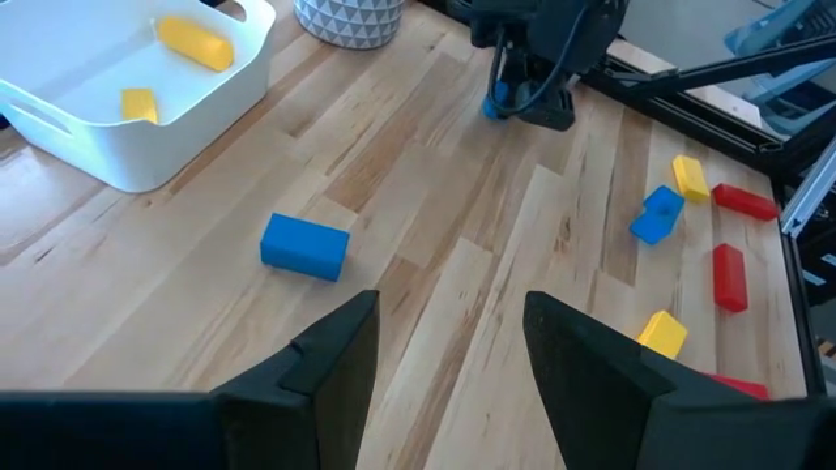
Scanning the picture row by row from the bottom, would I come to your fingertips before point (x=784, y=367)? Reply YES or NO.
NO.
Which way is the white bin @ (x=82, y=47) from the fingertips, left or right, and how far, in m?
0.31 m left.
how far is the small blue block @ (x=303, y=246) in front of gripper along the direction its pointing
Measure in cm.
20 cm.
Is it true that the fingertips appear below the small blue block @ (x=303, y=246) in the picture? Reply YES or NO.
YES.
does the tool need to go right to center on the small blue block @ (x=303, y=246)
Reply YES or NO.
NO.
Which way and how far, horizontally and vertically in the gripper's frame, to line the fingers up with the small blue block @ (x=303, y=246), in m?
0.10 m left, then 0.06 m down.
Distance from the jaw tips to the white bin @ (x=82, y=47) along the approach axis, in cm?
31 cm.
